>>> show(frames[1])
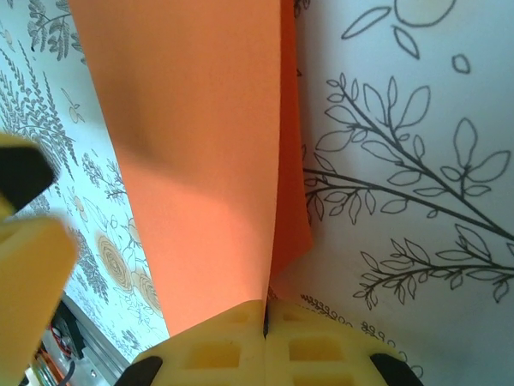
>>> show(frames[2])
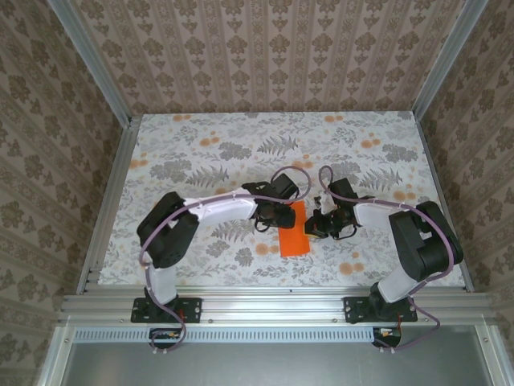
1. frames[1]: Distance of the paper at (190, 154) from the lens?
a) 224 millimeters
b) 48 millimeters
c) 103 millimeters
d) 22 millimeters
c
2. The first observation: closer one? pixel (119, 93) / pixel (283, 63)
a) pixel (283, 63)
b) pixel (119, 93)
a
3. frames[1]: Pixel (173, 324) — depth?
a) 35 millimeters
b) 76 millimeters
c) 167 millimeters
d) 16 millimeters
c
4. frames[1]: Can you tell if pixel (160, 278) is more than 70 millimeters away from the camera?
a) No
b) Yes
b
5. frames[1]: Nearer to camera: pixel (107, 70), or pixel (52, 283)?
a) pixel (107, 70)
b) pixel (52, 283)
b
